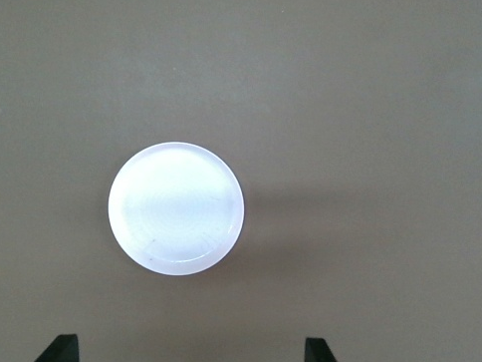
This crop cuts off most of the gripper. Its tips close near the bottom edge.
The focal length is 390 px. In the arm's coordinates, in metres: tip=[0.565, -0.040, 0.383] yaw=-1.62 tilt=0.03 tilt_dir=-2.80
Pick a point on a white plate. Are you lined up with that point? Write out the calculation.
White plate: pixel (176, 207)
Where the gripper would land: (206, 209)
Error right in the image ~ -0.041 m
Error up in the image ~ 0.003 m
Image right, in the arm's axes = (cos(yaw), sin(yaw)) = (cos(-1.62), sin(-1.62)) = (-0.049, -0.999)
Image up, in the arm's axes = (-sin(yaw), cos(yaw)) = (0.999, -0.049)
Move = error right * image right + error up * image up = -0.041 * (-0.049, -0.999) + 0.003 * (0.999, -0.049) = (0.005, 0.041) m
New position = tip + move = (0.565, -0.040) + (0.005, 0.041) = (0.570, 0.001) m
Length of the move = sqrt(0.005**2 + 0.041**2) = 0.041 m
Lined up (within 0.02 m)? 0.041 >= 0.02, so no
